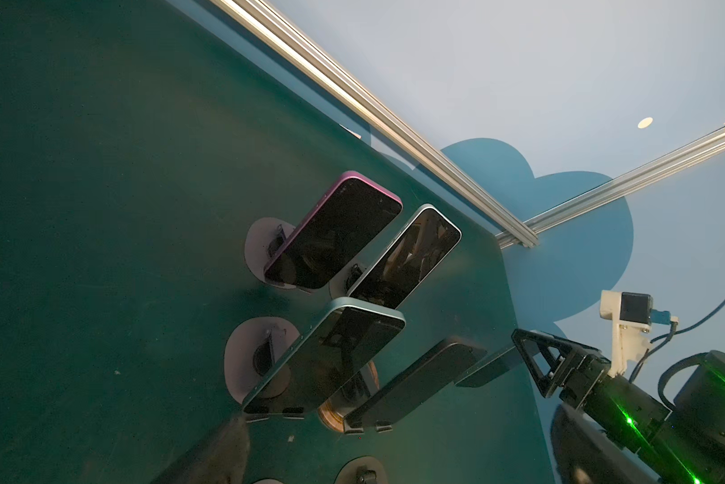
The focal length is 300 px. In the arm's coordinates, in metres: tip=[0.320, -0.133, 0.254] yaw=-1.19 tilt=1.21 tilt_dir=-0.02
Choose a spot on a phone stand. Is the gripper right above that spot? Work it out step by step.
Phone stand: at (271, 230)
Going straight down, the gripper lands at: (171, 450)
Gap right in the image ≈ 0.031 m
Gap up in the image ≈ 0.209 m
Image right, in the arm's axes = (cos(yaw), sin(yaw)) = (cos(-1.19), sin(-1.19)) = (0.372, -0.928)
Image up, in the arm's axes = (-sin(yaw), cos(yaw)) = (0.928, 0.372)
Move = gap right × image right + gap up × image up = 0.031 × (0.372, -0.928) + 0.209 × (0.928, 0.372) = (0.205, 0.049) m
Goal = tip + move = (0.320, -0.133) + (0.205, 0.049) = (0.525, -0.084) m
Length of the move = √(0.205² + 0.049²) = 0.211 m
Lined up (within 0.02 m)? 0.211 ≥ 0.02, so no
